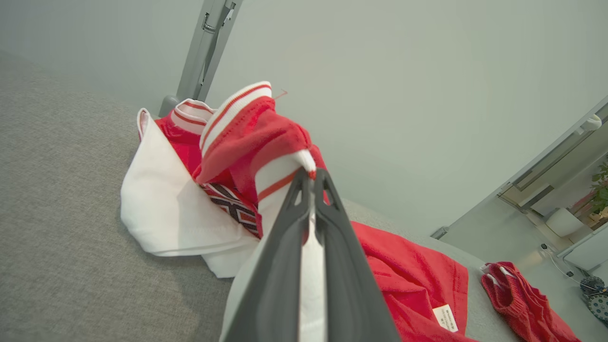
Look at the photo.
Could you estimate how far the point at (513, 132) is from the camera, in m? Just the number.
0.63

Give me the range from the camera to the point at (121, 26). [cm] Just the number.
45

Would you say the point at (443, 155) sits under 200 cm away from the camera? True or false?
True

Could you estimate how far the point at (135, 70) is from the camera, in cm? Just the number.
50

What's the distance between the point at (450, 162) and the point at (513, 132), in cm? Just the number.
18

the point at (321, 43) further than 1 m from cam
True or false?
False

